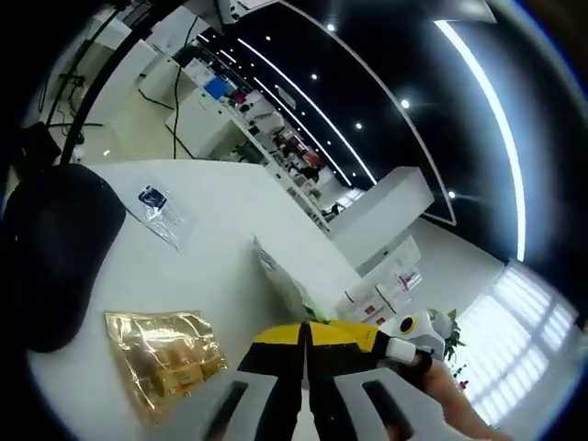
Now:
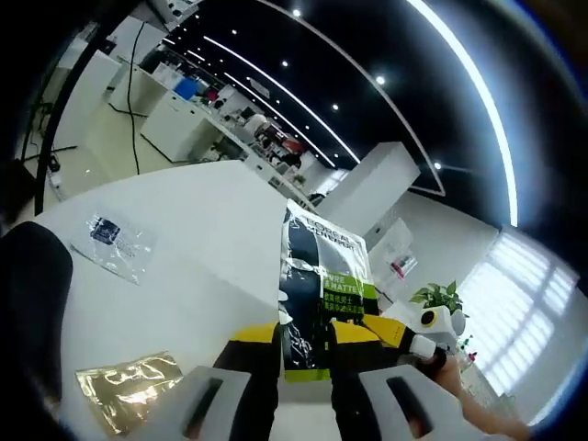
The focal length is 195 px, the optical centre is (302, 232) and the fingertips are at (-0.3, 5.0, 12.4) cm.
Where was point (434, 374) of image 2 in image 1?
[420, 381]
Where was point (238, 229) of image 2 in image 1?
[263, 226]
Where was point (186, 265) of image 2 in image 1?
[219, 245]
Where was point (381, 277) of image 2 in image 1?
[388, 287]
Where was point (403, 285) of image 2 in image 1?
[407, 298]
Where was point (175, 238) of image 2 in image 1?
[211, 221]
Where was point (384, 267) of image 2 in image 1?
[391, 279]
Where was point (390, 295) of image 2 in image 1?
[393, 305]
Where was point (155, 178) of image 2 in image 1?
[195, 166]
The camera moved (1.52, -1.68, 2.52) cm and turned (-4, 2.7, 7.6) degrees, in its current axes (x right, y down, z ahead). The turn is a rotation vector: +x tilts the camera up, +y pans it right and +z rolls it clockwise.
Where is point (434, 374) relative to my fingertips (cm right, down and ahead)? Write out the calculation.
Same point in image 1: (420, 381)
Lens distortion: too large to triangulate
Estimated depth ≈ 13.2 cm
Right of the camera ≈ 14.5 cm
Down from the camera ≈ 15.7 cm
Offset = (right, down, depth) − fingertips = (14.5, 15.7, 13.2) − (-0.3, 5.0, 12.4) = (14.8, 10.7, 0.8) cm
Between the fingers? no
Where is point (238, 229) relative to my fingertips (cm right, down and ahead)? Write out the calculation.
Same point in image 1: (263, 226)
Lens distortion: too large to triangulate
Estimated depth ≈ 28.1 cm
Right of the camera ≈ -9.6 cm
Down from the camera ≈ -0.4 cm
Offset = (right, down, depth) − fingertips = (-9.6, -0.4, 28.1) − (-0.3, 5.0, 12.4) = (-9.3, -5.4, 15.7) cm
Between the fingers? no
